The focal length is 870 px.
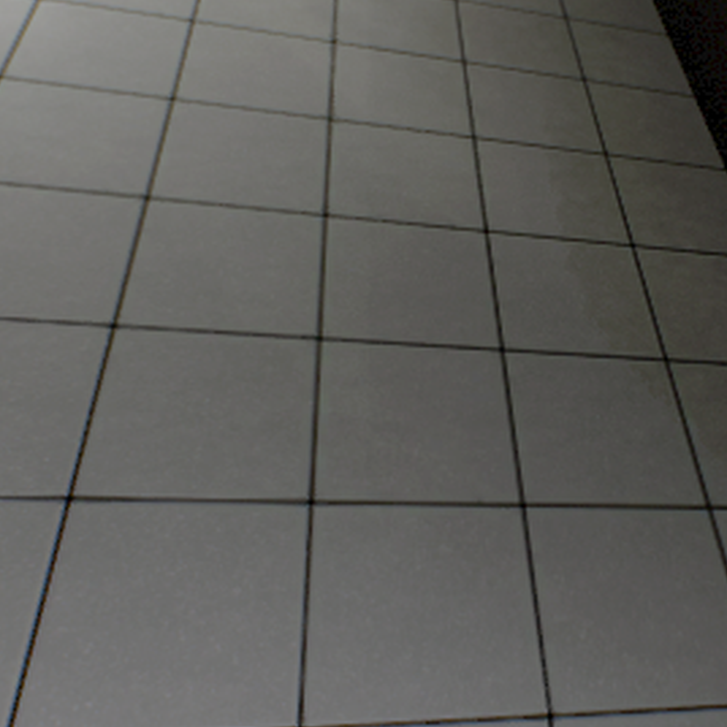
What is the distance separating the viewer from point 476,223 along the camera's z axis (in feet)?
9.05

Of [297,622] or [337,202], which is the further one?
[337,202]

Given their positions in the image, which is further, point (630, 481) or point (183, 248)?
point (183, 248)

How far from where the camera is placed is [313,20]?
344 centimetres

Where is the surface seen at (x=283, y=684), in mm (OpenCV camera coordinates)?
(-138, 630, 1804)

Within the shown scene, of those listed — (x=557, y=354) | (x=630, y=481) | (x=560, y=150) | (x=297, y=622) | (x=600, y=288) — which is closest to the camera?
(x=297, y=622)

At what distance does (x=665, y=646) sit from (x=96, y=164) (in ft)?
6.83

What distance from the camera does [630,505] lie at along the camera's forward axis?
6.95 feet

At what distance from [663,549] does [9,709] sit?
4.57 ft

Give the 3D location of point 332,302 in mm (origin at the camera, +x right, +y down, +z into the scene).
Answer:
(-65, -175, 2480)

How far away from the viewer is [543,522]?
207 cm

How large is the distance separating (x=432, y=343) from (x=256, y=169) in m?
0.85

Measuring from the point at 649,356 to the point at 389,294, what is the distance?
0.78 m

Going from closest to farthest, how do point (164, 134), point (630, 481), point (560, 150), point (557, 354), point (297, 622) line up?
point (297, 622)
point (630, 481)
point (557, 354)
point (164, 134)
point (560, 150)

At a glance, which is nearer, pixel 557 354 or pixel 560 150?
pixel 557 354

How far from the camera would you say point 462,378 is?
2.34m

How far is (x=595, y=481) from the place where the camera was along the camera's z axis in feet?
7.08

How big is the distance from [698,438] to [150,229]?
1.64 meters

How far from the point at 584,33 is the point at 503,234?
4.88 feet

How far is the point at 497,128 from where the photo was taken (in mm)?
3115

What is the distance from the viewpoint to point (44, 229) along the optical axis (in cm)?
256

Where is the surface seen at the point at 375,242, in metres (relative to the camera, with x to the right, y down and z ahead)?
(0.06, -0.37, 2.66)

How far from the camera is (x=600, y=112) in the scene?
3.27m
